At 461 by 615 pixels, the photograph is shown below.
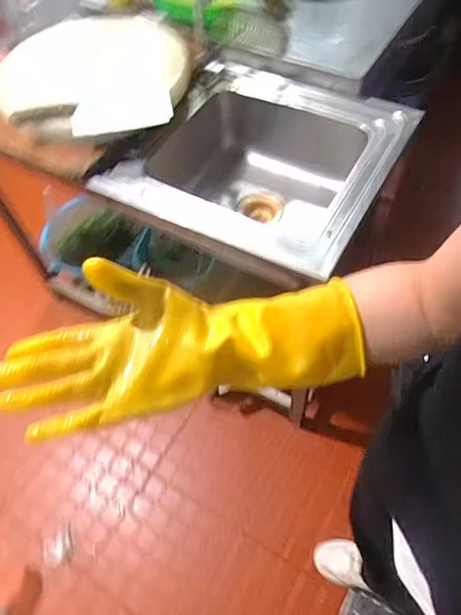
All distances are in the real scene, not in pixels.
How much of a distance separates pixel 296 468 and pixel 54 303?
99.5cm

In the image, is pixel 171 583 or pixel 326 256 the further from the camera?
pixel 171 583

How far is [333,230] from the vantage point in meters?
0.855

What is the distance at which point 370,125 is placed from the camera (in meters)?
1.055

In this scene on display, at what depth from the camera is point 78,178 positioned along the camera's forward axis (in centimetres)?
94.6

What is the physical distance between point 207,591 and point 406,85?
2.169 m

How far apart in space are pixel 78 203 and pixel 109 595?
1.073 m

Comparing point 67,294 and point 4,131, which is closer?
point 4,131

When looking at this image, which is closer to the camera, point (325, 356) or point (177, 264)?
point (325, 356)

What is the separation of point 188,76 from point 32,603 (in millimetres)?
1348

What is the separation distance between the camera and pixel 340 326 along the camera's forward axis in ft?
1.230

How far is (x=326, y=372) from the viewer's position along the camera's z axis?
38.6cm

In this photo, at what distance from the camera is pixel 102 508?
1367mm

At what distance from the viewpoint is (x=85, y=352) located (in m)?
0.389

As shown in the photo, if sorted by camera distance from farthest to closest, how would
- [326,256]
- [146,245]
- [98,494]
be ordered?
[146,245] → [98,494] → [326,256]

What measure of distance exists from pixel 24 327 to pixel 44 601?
84.1 centimetres

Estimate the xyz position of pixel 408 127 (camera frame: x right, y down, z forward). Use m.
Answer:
(0.411, -0.417, 1.084)

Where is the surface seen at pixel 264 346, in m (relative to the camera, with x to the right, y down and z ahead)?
(0.028, 0.032, 0.387)

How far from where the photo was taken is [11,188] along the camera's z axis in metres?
1.357

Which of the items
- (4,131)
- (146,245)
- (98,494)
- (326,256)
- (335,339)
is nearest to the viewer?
(335,339)

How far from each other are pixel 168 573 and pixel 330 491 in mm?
490

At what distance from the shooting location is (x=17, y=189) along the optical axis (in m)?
1.362

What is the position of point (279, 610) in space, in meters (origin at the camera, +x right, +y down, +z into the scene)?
(0.125, 0.763, 1.204)
